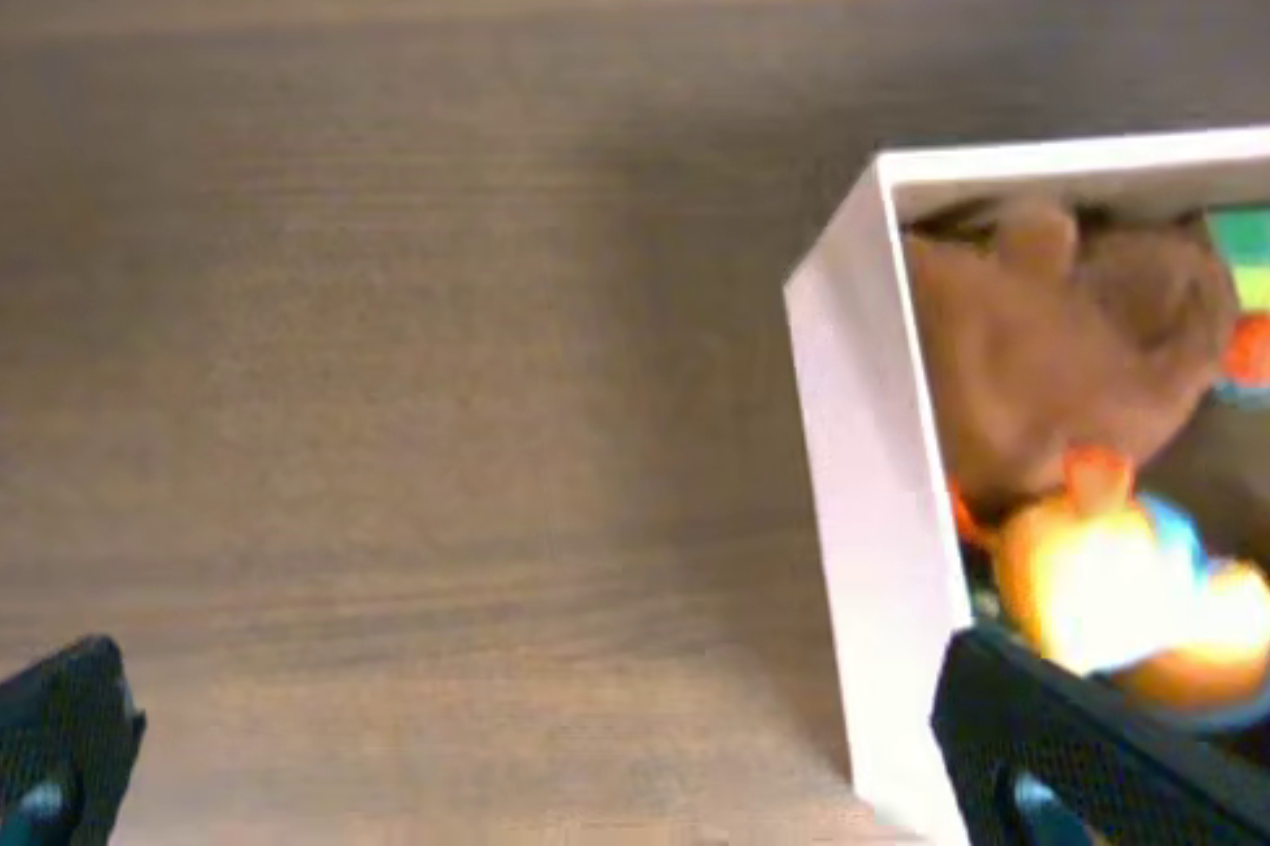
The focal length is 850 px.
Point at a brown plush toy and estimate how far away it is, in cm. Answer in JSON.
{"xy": [1076, 313], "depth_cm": 24.7}
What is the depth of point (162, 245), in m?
0.35
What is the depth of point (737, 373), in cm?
33.0
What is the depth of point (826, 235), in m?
0.28
